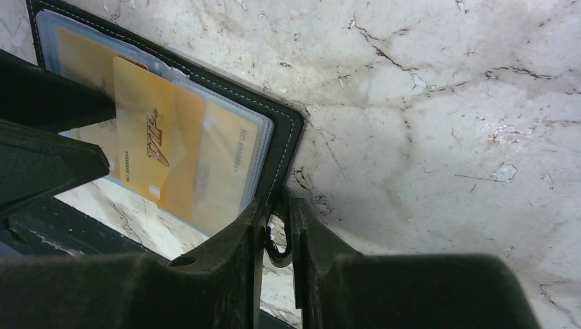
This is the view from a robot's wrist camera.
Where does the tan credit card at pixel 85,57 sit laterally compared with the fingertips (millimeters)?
left: 100

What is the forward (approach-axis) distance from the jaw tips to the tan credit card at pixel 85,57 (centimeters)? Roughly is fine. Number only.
6

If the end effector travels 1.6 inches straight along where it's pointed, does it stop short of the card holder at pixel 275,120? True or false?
false

